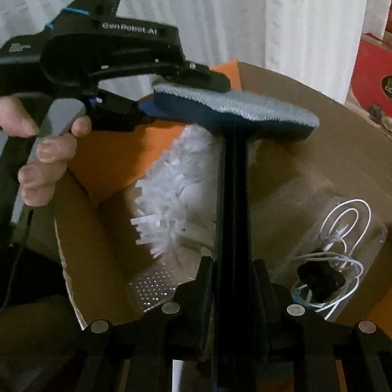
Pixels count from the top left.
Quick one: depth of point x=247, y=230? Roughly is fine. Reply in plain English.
In this image, the depth of point x=247, y=230 is roughly 124 mm.
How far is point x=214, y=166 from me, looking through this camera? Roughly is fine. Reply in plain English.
The camera is separated from point x=214, y=166 by 190 mm.
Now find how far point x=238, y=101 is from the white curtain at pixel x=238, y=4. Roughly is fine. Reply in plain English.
The segment joining the white curtain at pixel x=238, y=4 and point x=238, y=101 has a length of 228 mm.
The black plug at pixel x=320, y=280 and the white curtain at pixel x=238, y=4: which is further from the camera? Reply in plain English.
Of the black plug at pixel x=320, y=280 and the white curtain at pixel x=238, y=4, the more remote from the camera is the white curtain.
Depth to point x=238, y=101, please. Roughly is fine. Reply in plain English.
The depth of point x=238, y=101 is 168 mm.
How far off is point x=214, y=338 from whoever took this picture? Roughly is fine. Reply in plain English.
In camera coordinates, point x=214, y=338 has a depth of 88 mm.
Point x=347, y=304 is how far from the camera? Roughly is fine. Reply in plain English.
The distance between the lens and point x=347, y=304 is 156 mm.
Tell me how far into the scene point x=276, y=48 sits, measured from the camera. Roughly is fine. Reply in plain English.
Point x=276, y=48 lies at roughly 278 mm from the camera.
